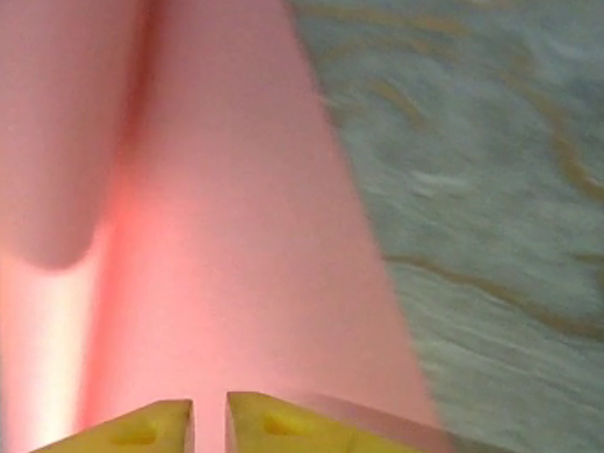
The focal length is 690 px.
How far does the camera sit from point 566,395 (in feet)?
0.28

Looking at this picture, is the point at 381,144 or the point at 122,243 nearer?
the point at 381,144

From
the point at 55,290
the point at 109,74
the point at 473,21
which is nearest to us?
the point at 473,21

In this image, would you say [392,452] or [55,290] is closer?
[392,452]

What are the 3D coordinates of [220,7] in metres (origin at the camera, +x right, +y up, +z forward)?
(-0.011, 0.030, 0.090)

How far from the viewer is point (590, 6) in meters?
0.07

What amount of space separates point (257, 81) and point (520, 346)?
0.151 ft

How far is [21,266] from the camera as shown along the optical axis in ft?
0.41

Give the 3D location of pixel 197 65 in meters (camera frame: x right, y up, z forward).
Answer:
(-0.015, 0.023, 0.095)

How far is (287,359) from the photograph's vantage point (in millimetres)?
106

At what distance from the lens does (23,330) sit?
135 mm

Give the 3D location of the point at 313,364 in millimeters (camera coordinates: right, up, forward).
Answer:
(1, -20, 103)

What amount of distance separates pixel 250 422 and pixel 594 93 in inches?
2.05

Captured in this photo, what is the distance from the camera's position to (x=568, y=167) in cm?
7.7

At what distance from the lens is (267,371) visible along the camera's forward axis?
0.11 m

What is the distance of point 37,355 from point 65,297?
0.02m

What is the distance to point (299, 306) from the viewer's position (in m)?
0.10

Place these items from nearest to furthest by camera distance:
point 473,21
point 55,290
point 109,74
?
1. point 473,21
2. point 109,74
3. point 55,290

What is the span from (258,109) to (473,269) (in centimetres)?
3.4

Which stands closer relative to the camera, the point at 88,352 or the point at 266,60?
the point at 266,60

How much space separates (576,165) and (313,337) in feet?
0.14

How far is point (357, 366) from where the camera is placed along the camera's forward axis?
0.10 m

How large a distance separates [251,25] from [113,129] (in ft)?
0.10
